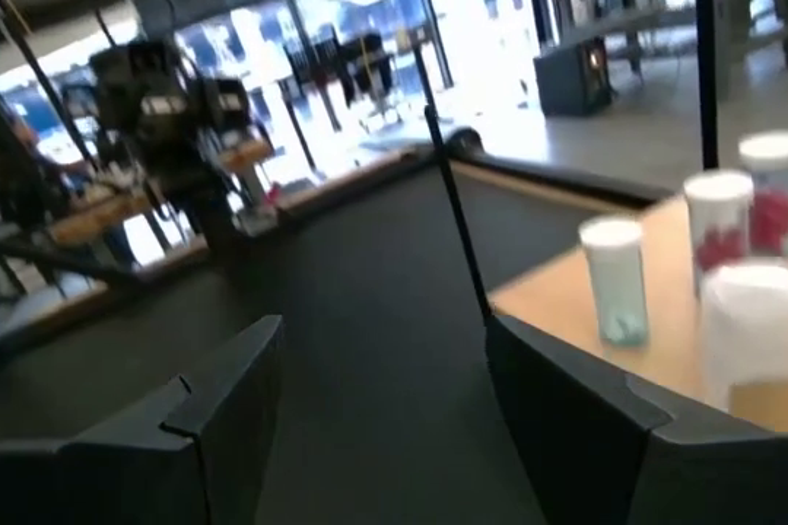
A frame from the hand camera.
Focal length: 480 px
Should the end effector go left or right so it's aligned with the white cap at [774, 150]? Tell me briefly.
Hmm, right.
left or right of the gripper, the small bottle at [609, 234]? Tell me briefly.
My answer: right.
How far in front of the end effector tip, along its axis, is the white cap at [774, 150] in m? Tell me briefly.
0.14 meters from the fingertips.
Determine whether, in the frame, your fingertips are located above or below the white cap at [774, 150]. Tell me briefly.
In the frame, the fingertips are below the white cap at [774, 150].
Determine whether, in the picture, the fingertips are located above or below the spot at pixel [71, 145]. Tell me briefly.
The fingertips appear below the spot at pixel [71, 145] in the picture.
